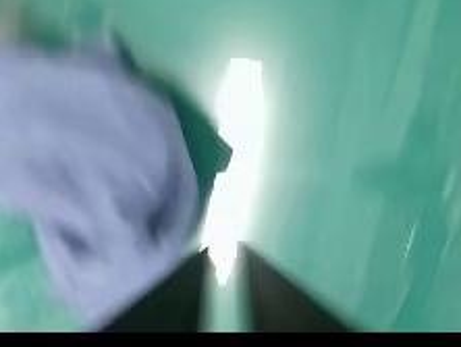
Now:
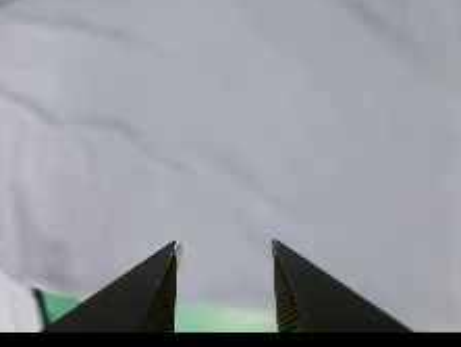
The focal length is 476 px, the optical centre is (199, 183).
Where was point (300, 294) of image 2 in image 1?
on the gripper
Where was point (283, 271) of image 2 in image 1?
on the gripper
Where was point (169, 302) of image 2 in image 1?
on the gripper
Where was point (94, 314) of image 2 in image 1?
on the gripper
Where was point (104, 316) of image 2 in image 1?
on the gripper
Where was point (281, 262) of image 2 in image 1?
on the gripper
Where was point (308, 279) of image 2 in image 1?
on the gripper
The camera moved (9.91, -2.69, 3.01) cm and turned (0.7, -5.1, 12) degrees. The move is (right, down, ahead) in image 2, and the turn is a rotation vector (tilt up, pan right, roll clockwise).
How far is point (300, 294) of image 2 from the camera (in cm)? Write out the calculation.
Match in image 1: it moves with the camera, so can't triangulate
Estimated depth: about 12.5 cm
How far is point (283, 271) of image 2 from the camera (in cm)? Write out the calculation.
Match in image 1: it moves with the camera, so can't triangulate
Estimated depth: about 14.1 cm
